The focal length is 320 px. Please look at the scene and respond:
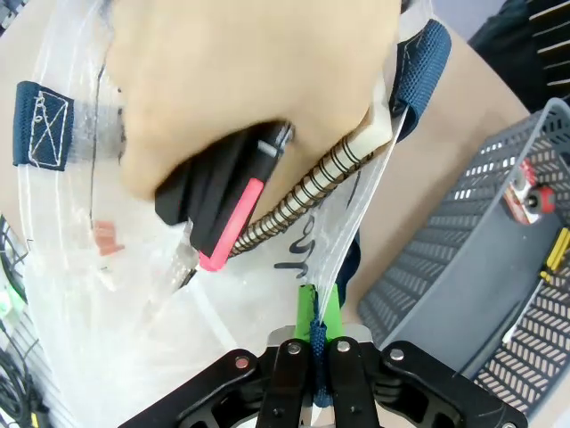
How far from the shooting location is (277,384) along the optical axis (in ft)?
0.273

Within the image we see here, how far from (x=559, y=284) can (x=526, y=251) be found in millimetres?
76

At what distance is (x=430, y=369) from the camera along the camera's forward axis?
82 mm

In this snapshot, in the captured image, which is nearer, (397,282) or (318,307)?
(318,307)

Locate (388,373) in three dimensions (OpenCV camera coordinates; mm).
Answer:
(31, 46, 87)

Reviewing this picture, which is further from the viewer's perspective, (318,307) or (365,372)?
(318,307)

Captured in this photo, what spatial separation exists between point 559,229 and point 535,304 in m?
0.118

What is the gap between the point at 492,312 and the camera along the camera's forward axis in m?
0.366

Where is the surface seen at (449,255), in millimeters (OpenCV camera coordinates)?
(140, 30, 249)

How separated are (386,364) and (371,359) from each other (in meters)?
0.010

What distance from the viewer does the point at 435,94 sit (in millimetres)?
344

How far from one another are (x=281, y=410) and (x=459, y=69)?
428 mm

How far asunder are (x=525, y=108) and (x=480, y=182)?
0.199 metres

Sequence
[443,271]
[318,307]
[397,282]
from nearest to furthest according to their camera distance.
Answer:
[318,307] → [443,271] → [397,282]

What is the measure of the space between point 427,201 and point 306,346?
303 mm

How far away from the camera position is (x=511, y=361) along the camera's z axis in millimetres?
352

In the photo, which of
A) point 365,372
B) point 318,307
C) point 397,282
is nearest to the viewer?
point 365,372

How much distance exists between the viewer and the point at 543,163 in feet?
1.009

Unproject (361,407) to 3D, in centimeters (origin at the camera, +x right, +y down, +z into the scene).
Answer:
(1.9, 4.7, 7.0)

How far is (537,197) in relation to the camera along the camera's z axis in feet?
1.033

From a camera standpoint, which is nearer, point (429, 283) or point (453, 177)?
point (429, 283)

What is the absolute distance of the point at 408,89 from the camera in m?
0.105

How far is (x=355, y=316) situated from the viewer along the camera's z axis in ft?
1.167
